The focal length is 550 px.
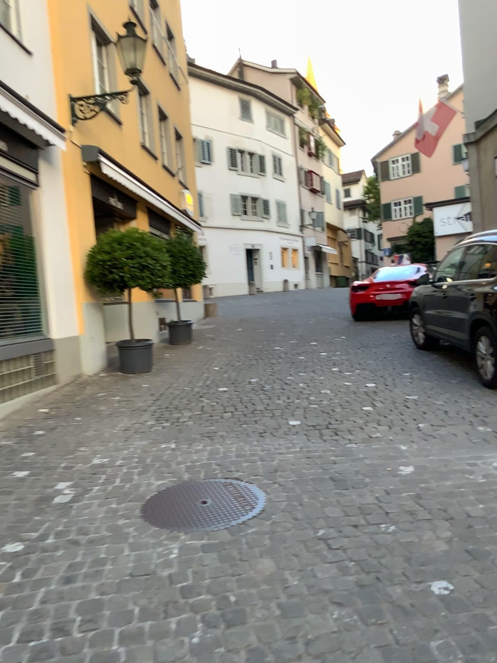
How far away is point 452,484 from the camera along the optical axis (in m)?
3.33

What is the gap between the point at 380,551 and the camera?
2.56 meters

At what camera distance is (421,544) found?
8.61ft

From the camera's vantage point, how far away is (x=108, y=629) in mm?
2092

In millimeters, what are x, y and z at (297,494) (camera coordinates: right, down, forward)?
(298, 1011, 3246)

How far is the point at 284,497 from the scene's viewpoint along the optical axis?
3.22 metres

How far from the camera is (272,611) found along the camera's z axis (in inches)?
84.1

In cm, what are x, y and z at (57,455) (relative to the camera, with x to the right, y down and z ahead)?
(-147, 102, 423)

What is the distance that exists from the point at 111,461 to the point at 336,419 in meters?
1.94

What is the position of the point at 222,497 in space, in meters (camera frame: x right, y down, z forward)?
(-0.15, 1.03, 3.26)

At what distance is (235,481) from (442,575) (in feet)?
4.80

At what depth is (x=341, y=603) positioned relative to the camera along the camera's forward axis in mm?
2166

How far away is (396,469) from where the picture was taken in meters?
3.60

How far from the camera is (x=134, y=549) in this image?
8.87ft

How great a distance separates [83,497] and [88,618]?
1312 millimetres
